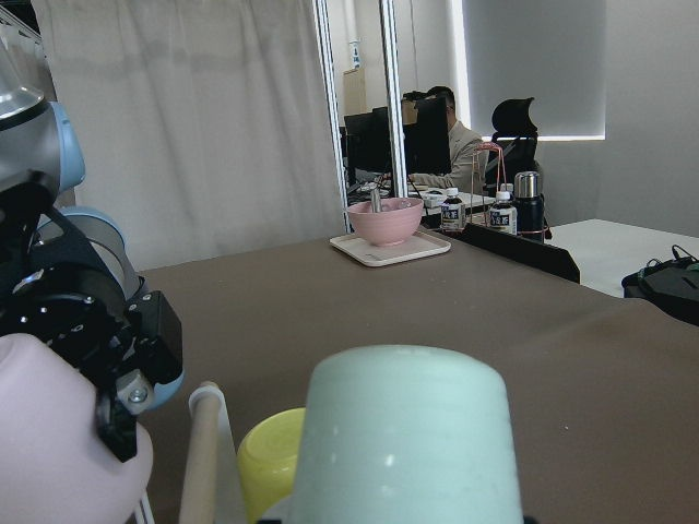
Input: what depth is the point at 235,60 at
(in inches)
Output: 72 in.
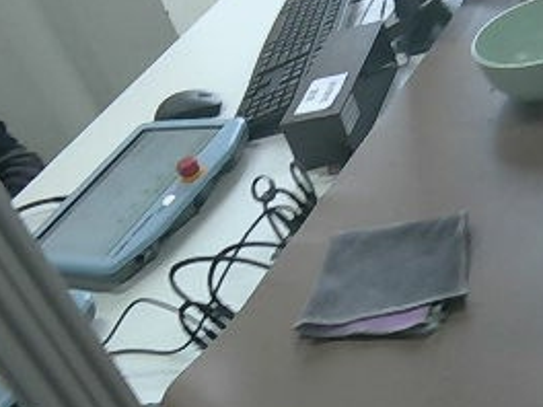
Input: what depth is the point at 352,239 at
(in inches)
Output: 34 in.
